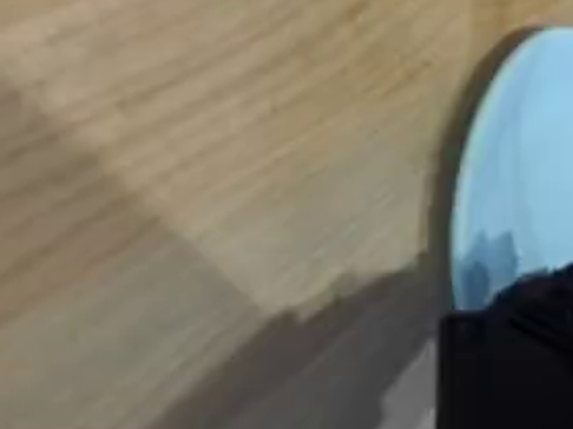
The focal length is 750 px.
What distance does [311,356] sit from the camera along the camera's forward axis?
0.170m

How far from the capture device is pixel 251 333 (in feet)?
0.515

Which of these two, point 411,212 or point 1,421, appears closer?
point 1,421

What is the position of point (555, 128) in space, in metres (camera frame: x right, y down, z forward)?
(0.085, -0.027, 0.227)

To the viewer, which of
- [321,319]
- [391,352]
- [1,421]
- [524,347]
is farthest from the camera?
[391,352]

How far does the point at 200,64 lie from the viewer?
0.462ft

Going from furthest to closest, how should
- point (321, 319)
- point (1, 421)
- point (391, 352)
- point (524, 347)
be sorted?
point (391, 352), point (321, 319), point (524, 347), point (1, 421)

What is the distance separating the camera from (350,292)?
6.94 inches

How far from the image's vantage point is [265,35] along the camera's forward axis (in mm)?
150

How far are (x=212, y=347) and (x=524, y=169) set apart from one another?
0.376 ft

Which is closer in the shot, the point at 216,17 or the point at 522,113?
the point at 216,17

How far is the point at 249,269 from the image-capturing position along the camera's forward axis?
15.5 cm

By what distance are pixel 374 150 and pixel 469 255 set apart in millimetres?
44

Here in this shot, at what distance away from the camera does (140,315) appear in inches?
5.46

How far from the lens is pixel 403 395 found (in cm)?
19.7

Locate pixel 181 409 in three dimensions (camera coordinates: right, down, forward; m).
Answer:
(-0.019, 0.037, 0.147)

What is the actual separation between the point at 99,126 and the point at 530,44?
129 millimetres

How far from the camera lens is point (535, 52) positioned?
209 mm

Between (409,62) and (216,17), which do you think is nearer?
(216,17)

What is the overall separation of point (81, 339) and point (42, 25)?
0.050 metres

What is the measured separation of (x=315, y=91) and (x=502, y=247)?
0.086m

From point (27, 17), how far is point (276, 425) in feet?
0.310

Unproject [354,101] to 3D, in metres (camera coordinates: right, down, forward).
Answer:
(0.015, -0.026, 0.169)
